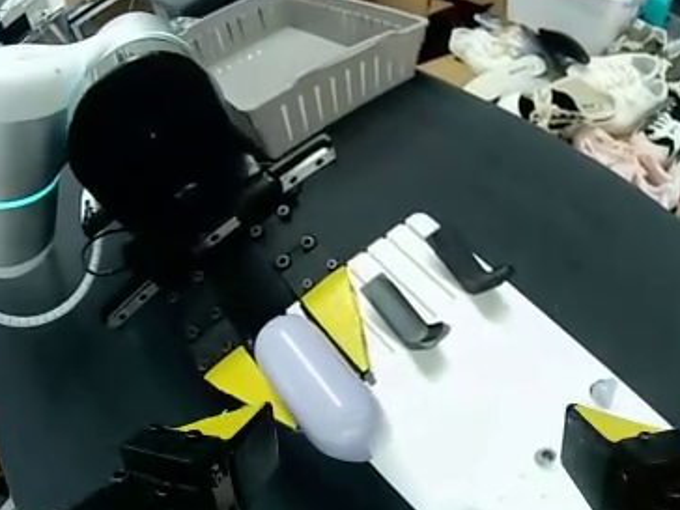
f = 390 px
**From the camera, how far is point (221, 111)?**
around 15.7 cm

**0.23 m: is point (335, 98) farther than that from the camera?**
yes

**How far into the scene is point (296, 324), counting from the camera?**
around 12.4 cm

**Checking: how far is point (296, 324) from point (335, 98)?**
around 33.8 cm

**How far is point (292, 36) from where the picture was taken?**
around 59.6 cm

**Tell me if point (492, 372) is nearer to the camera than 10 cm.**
no

